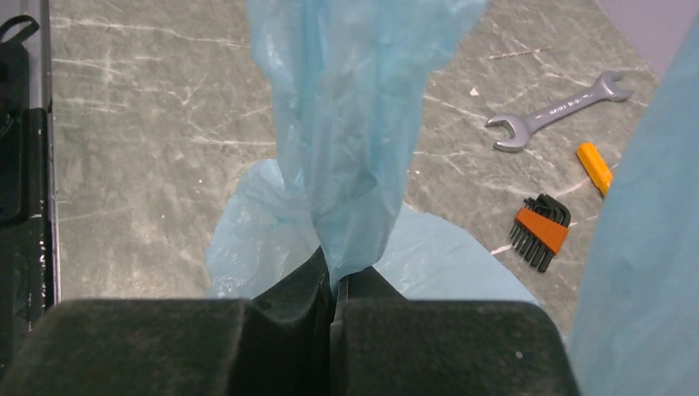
Need to know if the point at (19,227) is further from the camera than the point at (558,44). Reply YES or NO.

NO.

What's the length of the vector from the point at (150,25) to the point at (134,252)? No need to be exact.

Around 27 centimeters.

Please compute the straight-line distance between the point at (558,44) and the point at (295,371). No need to be exact.

Around 56 centimeters.

Is the point at (150,25) nearer to the camera than the point at (134,252), or the other way round?

The point at (134,252).

which one is more distant the point at (153,353) or the point at (79,136)

The point at (79,136).

How far off is the point at (295,371) from whoever took this picture? No need to be exact.

Around 6 centimeters.

Estimate the distance that separates the point at (153,353) and the point at (79,136). No need to be exact.

Around 40 centimeters.

